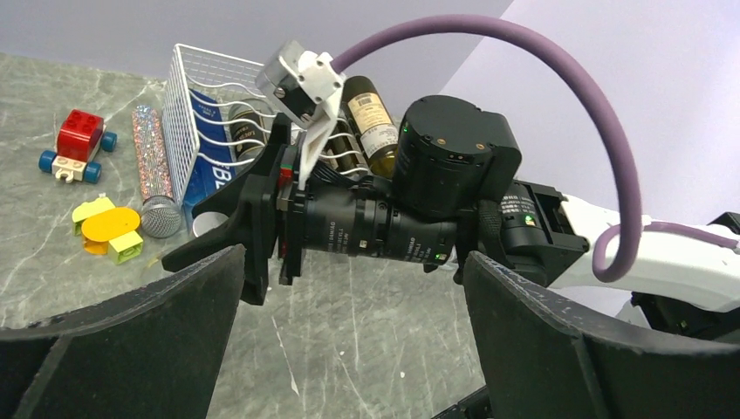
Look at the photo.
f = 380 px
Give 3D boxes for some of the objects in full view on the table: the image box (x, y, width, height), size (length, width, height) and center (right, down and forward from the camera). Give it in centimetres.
- yellow toy block: [72, 196, 43, 40], [4.6, 2.4, 3.2], [-35.1, 1.0, 46.5] cm
- red toy car: [38, 109, 79, 74], [9.1, 6.4, 6.8], [-38.7, -8.3, 49.4] cm

